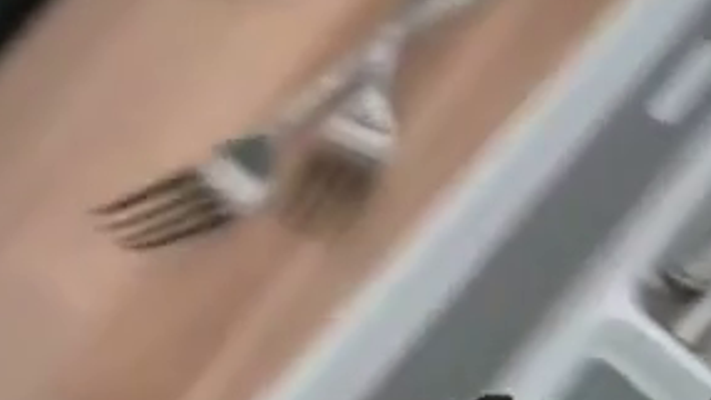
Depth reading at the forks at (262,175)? 33.9 cm
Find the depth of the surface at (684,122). 32.1 cm
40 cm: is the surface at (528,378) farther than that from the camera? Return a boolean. false
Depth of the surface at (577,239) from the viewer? 31.3 cm
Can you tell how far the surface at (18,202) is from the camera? 35.0 cm
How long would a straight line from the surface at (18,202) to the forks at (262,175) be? 9.6 cm
